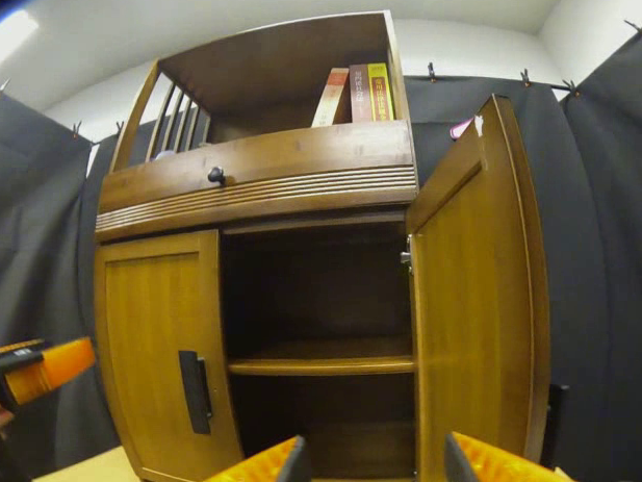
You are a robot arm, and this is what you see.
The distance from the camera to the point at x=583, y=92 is 31.8 inches.
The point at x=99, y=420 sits 33.7 inches from the camera.
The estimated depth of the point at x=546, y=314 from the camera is 4.3 inches.
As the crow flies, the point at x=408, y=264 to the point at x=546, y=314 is 12.0 inches.
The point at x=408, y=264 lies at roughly 16.3 inches from the camera.
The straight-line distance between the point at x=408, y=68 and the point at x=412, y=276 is 41.9 inches.
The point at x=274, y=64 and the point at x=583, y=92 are 41.1 inches apart.
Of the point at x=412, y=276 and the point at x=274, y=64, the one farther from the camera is the point at x=274, y=64.
